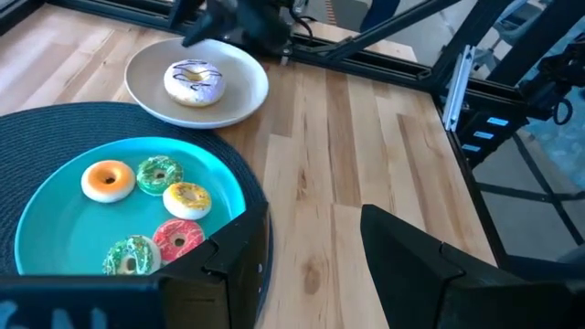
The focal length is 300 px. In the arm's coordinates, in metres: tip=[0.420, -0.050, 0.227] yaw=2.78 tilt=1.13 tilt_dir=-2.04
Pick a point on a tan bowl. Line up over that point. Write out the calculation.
Tan bowl: at (146, 87)
Where the gripper would land: below the image
Offset right in the image ≈ -0.185 m
Offset up in the image ≈ 0.308 m
Image right, in the arm's axes = (cos(yaw), sin(yaw)) = (cos(2.78), sin(2.78)) = (-0.935, 0.354)
Image up, in the arm's axes = (-sin(yaw), cos(yaw)) = (-0.354, -0.935)
Move = offset right * image right + offset up * image up = -0.185 * (-0.935, 0.354) + 0.308 * (-0.354, -0.935) = (0.064, -0.353) m
New position = tip + move = (0.420, -0.050) + (0.064, -0.353) = (0.484, -0.403) m
Length of the move = sqrt(0.064^2 + (-0.353)^2) = 0.359 m
Lined up before moving (within 0.02 m)? 0.359 >= 0.02, so no
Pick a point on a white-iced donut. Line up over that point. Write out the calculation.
White-iced donut: at (195, 81)
Where the gripper would land: below the image
Offset right in the image ≈ -0.120 m
Offset up in the image ≈ 0.314 m
Image right, in the arm's axes = (cos(yaw), sin(yaw)) = (cos(2.78), sin(2.78)) = (-0.935, 0.354)
Image up, in the arm's axes = (-sin(yaw), cos(yaw)) = (-0.354, -0.935)
Move = offset right * image right + offset up * image up = -0.120 * (-0.935, 0.354) + 0.314 * (-0.354, -0.935) = (0.001, -0.336) m
New position = tip + move = (0.420, -0.050) + (0.001, -0.336) = (0.421, -0.386) m
Length of the move = sqrt(0.001^2 + (-0.336)^2) = 0.336 m
Lined up before moving (within 0.02 m)? 0.336 >= 0.02, so no
